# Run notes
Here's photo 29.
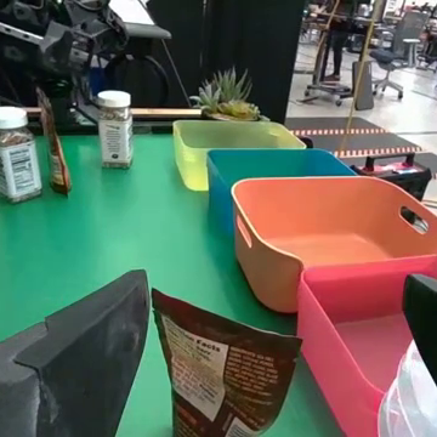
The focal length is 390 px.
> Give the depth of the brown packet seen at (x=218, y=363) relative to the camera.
17.6 centimetres
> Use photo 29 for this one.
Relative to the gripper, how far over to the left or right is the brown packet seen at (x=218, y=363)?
Left 2.2 centimetres
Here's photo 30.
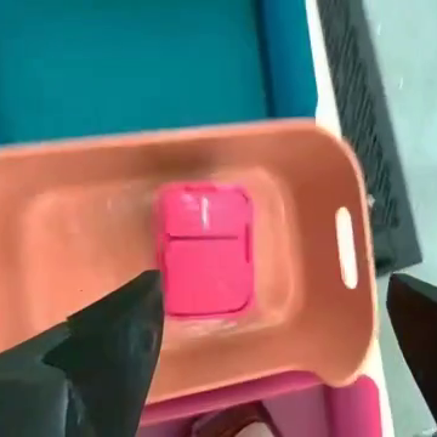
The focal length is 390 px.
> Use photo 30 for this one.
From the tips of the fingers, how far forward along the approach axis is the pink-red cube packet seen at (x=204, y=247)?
7.4 centimetres
